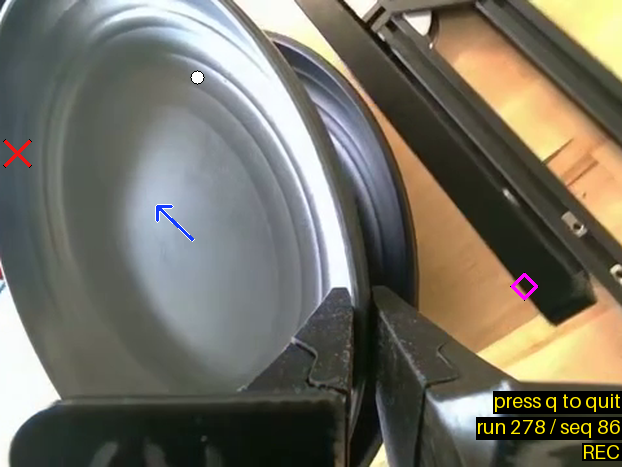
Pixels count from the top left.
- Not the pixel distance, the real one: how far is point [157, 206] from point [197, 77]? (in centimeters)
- 6.0 centimeters
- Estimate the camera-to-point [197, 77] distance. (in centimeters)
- 14.2 centimeters
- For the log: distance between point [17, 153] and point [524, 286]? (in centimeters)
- 21.1 centimeters
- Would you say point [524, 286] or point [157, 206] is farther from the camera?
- point [157, 206]
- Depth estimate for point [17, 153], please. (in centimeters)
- 19.1 centimeters
